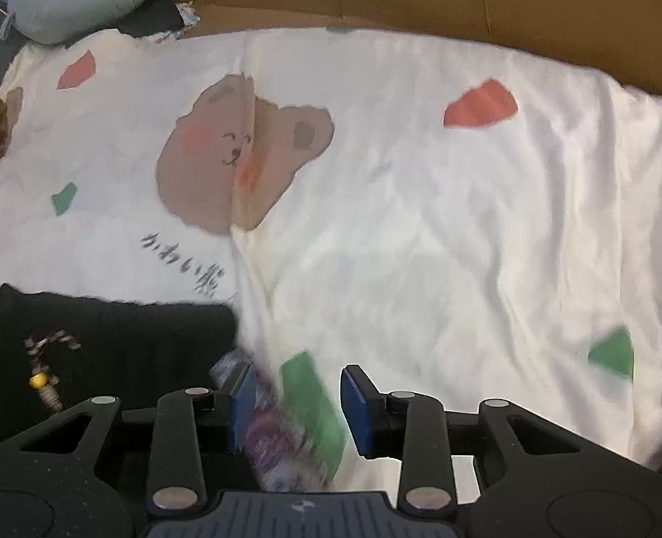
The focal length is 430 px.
nearer the camera? the spot at (546,417) or the spot at (405,256)
Answer in a sentence.
Looking at the spot at (546,417) and the spot at (405,256), the camera sits closer to the spot at (546,417).

Depth of the spot at (329,429) from the viewer? Answer in a sentence.
From the lens, the spot at (329,429) is about 24.8 cm away.

Kindly provide the distance between the spot at (176,326) and the spot at (405,256). Answer in a sentence.
The direct distance between the spot at (176,326) and the spot at (405,256) works out to 16.6 cm.

